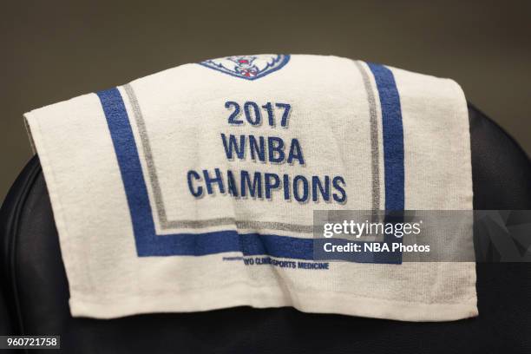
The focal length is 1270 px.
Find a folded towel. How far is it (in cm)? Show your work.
Pixel: (254, 186)
Endpoints: (49, 193), (469, 180)
Span in pixels = sqrt((469 - 49)^2 + (193 - 180)^2) = 420 px
True span ≈ 37.0 cm
Distance = focal length * true span / span in pixels = 1270 * 37.0 / 420 = 111.9 cm
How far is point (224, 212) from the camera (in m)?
1.104
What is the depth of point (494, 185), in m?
1.149
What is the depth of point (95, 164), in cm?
108.9
